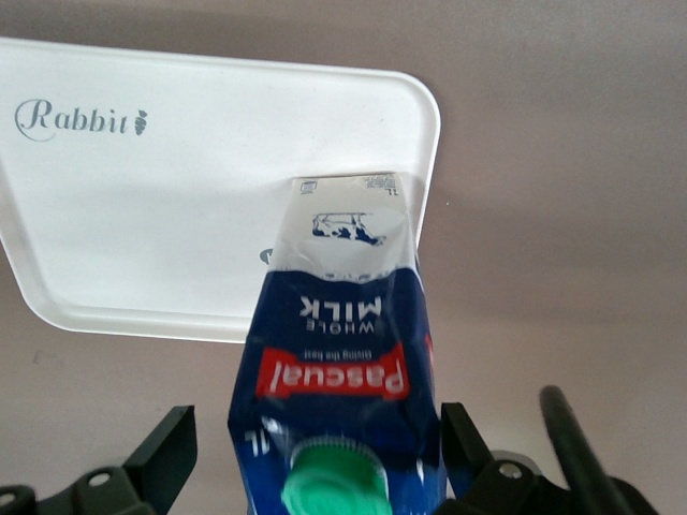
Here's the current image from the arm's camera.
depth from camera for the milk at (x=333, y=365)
Maybe 142 mm.
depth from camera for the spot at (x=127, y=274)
Maybe 327 mm.
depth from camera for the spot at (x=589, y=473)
Maybe 99 mm.
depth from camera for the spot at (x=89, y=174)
Maybe 284 mm.
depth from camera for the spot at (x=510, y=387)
Maybe 395 mm.
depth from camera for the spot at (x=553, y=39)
Maybe 245 mm.
